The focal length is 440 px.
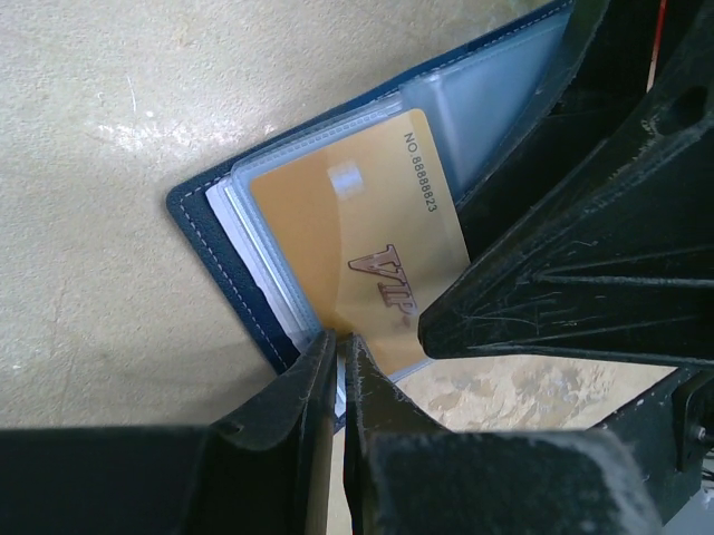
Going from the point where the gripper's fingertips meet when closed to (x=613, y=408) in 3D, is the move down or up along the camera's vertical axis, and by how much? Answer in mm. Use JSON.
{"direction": "down", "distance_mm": 65}

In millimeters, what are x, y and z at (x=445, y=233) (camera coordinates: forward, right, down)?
(136, 25, -12)

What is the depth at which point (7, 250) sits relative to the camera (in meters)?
0.105

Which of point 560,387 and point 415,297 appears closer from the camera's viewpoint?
point 415,297

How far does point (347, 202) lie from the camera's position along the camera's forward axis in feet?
0.411

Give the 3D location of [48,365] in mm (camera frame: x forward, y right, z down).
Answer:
(113, -83, 25)

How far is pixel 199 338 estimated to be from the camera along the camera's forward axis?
13.3 cm

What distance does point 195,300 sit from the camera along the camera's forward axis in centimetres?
13.0

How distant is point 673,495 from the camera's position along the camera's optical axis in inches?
13.29

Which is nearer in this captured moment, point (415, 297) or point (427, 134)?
point (427, 134)

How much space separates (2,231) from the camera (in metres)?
0.104

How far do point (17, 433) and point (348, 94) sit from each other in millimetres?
135

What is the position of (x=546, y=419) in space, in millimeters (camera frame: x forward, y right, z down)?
(241, 101, 83)

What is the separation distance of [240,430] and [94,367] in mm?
72

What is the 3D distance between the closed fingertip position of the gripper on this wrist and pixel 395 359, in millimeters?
20

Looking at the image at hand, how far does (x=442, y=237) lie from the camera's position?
0.447ft

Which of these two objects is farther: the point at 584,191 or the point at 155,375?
the point at 155,375

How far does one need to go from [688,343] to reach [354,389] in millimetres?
83

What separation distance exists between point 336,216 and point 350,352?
0.039m

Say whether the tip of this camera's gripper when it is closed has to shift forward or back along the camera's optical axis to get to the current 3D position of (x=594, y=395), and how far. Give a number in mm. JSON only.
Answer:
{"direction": "forward", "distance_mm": 116}

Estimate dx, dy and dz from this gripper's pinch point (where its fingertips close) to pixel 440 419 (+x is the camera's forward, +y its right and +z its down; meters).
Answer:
(0.047, 0.042, 0.042)

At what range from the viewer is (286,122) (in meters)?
0.136

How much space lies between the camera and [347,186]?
12.3 cm

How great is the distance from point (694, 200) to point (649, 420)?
27.8 centimetres

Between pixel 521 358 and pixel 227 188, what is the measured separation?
0.169 metres

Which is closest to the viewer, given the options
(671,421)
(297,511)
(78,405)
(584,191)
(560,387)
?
(297,511)

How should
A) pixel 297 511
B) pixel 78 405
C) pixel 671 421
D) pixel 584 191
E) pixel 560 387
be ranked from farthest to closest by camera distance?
pixel 671 421 → pixel 560 387 → pixel 78 405 → pixel 584 191 → pixel 297 511
